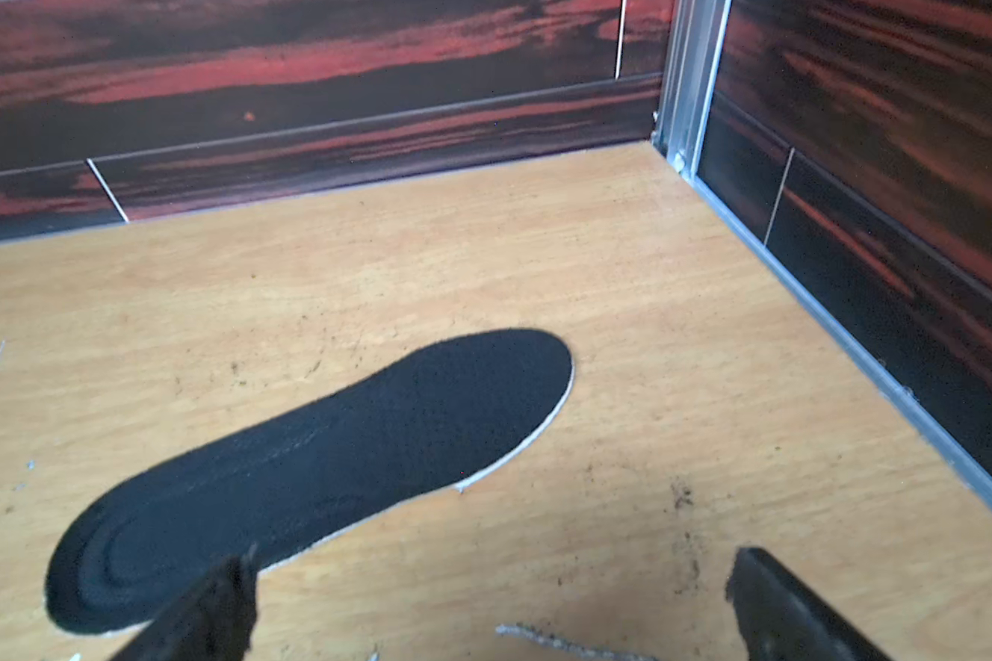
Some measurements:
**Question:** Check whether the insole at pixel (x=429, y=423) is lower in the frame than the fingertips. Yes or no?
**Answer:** No.

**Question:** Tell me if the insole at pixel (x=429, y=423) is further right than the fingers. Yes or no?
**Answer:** no

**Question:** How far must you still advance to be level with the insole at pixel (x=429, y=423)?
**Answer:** Estimated 12.1 cm.

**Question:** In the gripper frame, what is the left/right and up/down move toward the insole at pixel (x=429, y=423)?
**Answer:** It's 2.4 cm left and 6.7 cm down.

